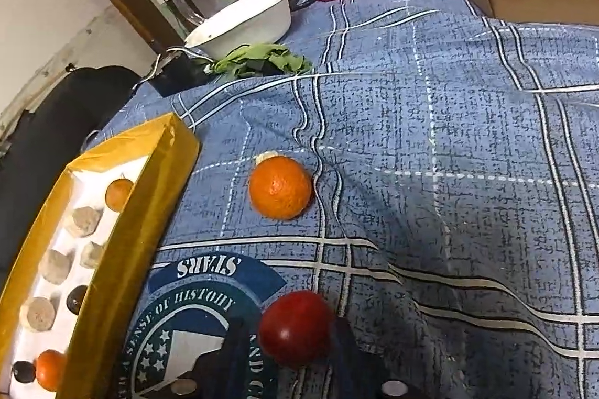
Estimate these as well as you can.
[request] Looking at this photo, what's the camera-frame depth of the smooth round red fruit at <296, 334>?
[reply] Approx. 0.120 meters
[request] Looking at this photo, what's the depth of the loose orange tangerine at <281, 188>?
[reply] Approx. 0.161 meters
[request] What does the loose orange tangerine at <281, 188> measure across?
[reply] Approx. 0.036 meters
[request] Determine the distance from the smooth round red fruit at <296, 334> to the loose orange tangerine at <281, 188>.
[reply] Approx. 0.076 meters
